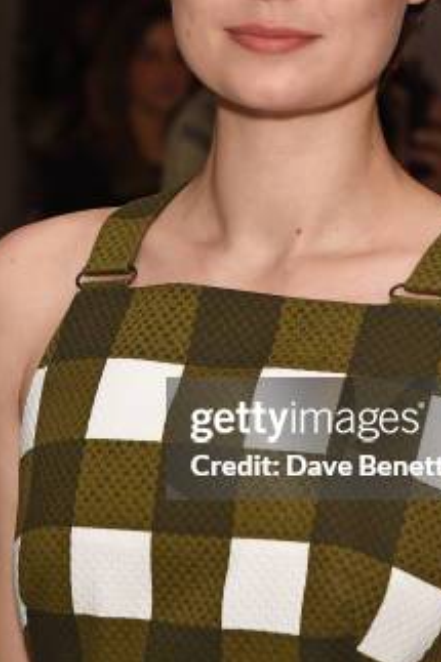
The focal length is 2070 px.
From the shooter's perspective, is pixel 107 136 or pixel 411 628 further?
pixel 107 136

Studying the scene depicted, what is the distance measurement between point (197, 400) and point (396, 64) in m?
0.33

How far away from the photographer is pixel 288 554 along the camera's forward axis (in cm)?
148

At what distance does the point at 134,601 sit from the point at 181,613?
0.04 metres

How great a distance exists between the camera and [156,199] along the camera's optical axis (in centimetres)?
170

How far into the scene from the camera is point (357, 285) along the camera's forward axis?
1539 mm

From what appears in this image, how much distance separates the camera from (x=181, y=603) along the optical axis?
59.2 inches

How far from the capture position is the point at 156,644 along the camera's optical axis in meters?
1.51

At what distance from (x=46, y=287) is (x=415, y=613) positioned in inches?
16.1

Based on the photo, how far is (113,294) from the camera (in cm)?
160

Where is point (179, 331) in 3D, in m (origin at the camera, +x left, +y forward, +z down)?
(0.03, 1.55, 0.00)

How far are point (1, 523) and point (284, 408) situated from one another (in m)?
0.29

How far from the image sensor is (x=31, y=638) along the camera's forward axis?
1.58 m

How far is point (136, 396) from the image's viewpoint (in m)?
1.55

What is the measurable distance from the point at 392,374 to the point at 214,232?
0.72 feet

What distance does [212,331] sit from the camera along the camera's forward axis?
5.06 feet

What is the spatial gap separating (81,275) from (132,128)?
3.51 meters

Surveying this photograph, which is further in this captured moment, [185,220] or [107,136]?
[107,136]

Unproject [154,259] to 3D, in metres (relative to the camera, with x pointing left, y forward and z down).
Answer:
(0.05, 1.64, -0.06)

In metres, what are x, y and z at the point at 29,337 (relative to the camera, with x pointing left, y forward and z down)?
(0.15, 1.66, 0.00)
